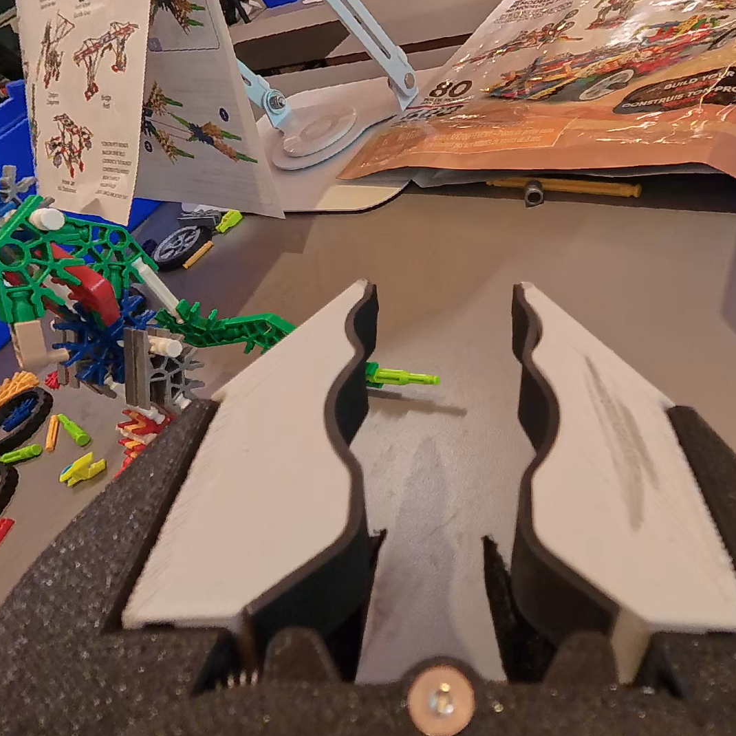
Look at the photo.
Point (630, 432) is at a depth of 83 millimetres.
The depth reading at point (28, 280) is 177 millimetres.
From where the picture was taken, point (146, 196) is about 401 millimetres away.
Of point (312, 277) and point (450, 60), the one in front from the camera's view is point (312, 277).
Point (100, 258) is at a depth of 222 millimetres.
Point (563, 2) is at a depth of 384 millimetres.
